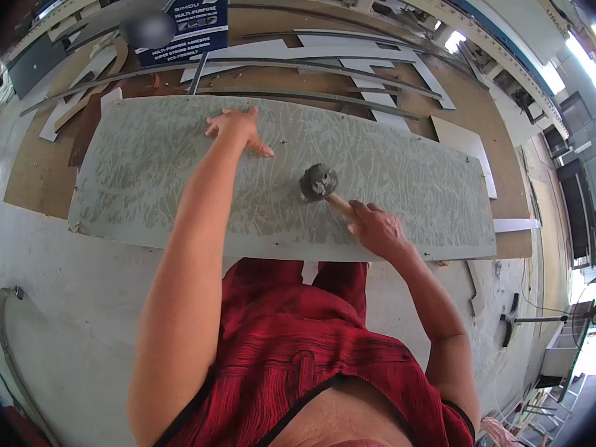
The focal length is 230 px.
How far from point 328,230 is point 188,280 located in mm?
297

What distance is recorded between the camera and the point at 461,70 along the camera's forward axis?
0.866 m

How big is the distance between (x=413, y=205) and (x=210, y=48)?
0.752 meters

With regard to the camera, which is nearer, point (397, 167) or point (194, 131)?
point (194, 131)

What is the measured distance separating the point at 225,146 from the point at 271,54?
0.479 m

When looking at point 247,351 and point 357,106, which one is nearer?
point 247,351

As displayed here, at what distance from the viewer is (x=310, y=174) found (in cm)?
36.6

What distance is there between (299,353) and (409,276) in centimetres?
23.0

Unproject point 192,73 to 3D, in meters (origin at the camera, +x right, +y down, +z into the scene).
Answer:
(-0.307, -0.431, 0.506)

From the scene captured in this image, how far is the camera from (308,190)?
1.248 feet

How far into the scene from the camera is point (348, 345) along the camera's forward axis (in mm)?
243

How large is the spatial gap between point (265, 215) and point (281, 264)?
0.585ft

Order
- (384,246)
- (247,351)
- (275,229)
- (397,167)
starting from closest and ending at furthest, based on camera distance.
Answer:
(247,351) < (384,246) < (275,229) < (397,167)

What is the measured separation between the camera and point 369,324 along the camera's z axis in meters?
1.016

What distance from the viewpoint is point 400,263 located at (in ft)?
1.149

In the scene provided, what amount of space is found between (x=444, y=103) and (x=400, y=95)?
0.828ft

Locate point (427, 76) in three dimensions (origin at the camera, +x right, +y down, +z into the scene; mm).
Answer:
(547, -613, 701)

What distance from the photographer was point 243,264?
537 millimetres

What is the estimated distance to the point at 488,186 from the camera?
62.8cm

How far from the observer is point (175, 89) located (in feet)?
1.589

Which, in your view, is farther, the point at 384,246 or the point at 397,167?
the point at 397,167

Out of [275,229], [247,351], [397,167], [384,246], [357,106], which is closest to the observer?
[247,351]

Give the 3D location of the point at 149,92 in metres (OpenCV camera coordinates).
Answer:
(-0.411, -0.354, 0.453)
